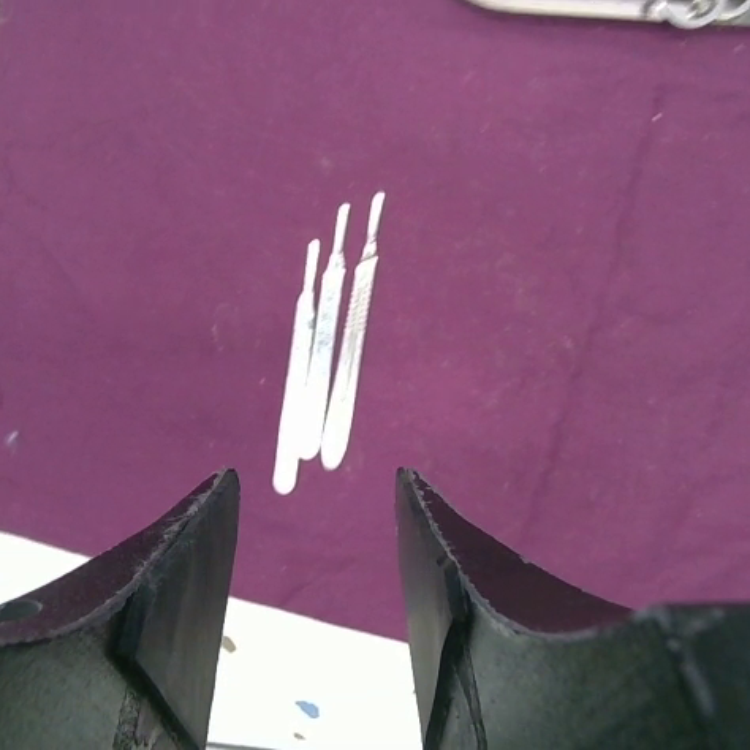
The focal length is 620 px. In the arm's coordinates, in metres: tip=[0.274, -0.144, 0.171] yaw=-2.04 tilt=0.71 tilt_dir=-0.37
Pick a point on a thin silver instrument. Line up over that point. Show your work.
Thin silver instrument: pixel (350, 358)
Where the gripper would land: (356, 383)
Gap right in the picture: about -0.003 m
Gap up in the picture: about 0.013 m
Picture right, in the arm's axes = (cos(yaw), sin(yaw)) = (cos(-2.04), sin(-2.04)) = (-0.452, -0.892)
Picture up, in the arm's axes = (-sin(yaw), cos(yaw)) = (0.892, -0.452)
Move = gap right * picture right + gap up * picture up = -0.003 * (-0.452, -0.892) + 0.013 * (0.892, -0.452) = (0.013, -0.003) m
New position = tip + move = (0.274, -0.144) + (0.013, -0.003) = (0.287, -0.147) m
Length of the move = sqrt(0.013^2 + (-0.003)^2) = 0.013 m
Already lined up (within 0.02 m)? 0.013 < 0.02, so yes
